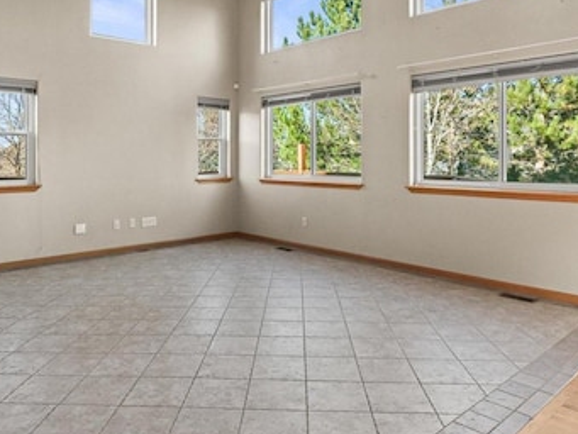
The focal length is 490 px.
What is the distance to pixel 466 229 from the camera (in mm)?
4692

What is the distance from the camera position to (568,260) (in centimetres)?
408

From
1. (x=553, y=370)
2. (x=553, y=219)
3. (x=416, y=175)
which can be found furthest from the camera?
(x=416, y=175)

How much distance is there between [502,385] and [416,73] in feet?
10.9

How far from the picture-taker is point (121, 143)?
585 centimetres

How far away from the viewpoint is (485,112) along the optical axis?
15.2 feet

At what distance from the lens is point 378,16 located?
205 inches

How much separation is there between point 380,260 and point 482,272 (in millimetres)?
1130

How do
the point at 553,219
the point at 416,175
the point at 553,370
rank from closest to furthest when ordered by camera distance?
the point at 553,370, the point at 553,219, the point at 416,175

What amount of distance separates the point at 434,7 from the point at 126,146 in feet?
12.7

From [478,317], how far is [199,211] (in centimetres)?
411

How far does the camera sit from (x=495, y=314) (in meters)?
3.81

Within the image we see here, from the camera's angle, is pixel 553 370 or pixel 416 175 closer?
pixel 553 370

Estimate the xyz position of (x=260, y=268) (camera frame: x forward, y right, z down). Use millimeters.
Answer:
(5266, -317, 531)

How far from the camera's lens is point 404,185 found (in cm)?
517

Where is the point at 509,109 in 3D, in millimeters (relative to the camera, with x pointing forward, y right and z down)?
(4455, 2010, -1002)

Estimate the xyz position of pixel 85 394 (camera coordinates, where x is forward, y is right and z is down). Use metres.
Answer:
(2.50, -1.03, 0.88)

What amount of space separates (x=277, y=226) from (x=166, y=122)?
201 cm

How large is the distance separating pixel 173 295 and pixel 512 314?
2720 mm

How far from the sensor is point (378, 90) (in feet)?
17.4

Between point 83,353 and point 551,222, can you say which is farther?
point 551,222

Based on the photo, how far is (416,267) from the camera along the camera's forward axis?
16.8 ft
